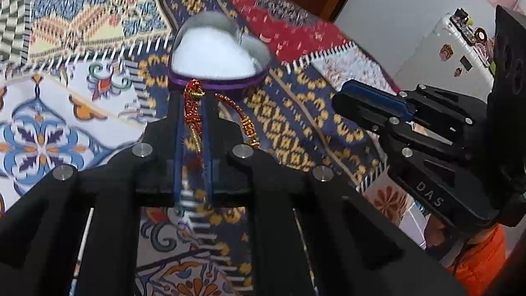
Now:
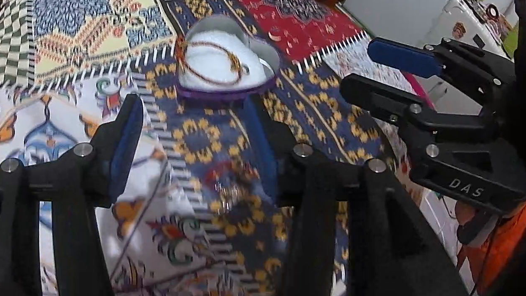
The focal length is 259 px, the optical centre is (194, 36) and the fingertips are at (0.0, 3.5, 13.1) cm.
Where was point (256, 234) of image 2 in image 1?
[241, 225]
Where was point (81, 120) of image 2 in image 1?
[70, 100]
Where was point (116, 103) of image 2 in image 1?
[106, 87]
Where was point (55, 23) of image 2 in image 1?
[53, 8]
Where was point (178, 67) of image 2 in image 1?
[171, 58]
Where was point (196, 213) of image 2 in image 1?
[181, 200]
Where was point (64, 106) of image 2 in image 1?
[55, 85]
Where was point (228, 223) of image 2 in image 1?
[213, 212]
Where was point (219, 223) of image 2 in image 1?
[204, 211]
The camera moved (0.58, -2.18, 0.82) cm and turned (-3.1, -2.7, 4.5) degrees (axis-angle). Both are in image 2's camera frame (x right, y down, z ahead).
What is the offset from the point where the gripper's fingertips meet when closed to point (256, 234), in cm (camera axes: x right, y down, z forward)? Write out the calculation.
In image 1: (241, 225)
Lens distortion: too large to triangulate
Estimated depth ≈ 15.0 cm
Right of the camera ≈ 4.7 cm
Down from the camera ≈ 15.1 cm
Offset = (right, down, depth) − fingertips = (4.7, 15.1, 15.0) − (0.0, 3.5, 13.1) = (4.7, 11.6, 1.9) cm
Would closing now pinch that exact spot? no
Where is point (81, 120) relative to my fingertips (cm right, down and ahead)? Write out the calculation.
In image 1: (70, 100)
Lens distortion: large, but it has little effect on this depth
Corrected for the turn = (70, 100) rotated by (3.1, 2.7, -4.5) degrees = (91, 93)
Parallax in y = 93 − 120 = -27 px
Pixels from centre = 93 − 36 = 57 px
Depth = (focal length × move down − pixels from centre × move ahead) ÷ parallax = (259 × (-2.18) − 57 × 0.82) ÷ (-27) = (-564.62 − 46.74) ÷ (-27) = -611.36 ÷ (-27) = 22.6 cm
Right of the camera ≈ -11.1 cm
Down from the camera ≈ 8.2 cm
Offset = (right, down, depth) − fingertips = (-11.1, 8.2, 22.6) − (0.0, 3.5, 13.1) = (-11.1, 4.7, 9.5) cm
Would closing now pinch that exact spot? no
